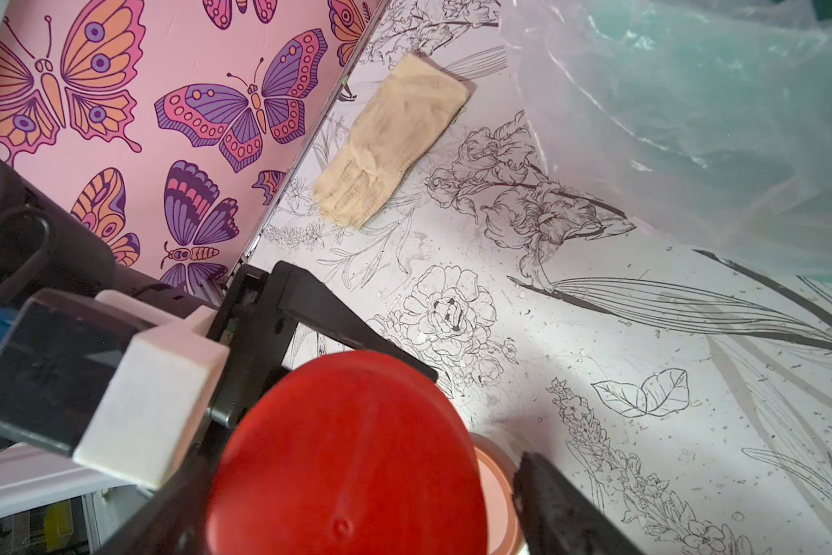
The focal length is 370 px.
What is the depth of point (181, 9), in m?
0.489
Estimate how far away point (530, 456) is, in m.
0.093
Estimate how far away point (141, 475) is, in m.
0.085
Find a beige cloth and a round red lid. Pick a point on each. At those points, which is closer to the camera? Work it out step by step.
Beige cloth: at (417, 101), depth ~ 49.5 cm
Round red lid: at (348, 503), depth ~ 8.1 cm
Depths: 8.1 < 49.5
Closer to the camera: round red lid
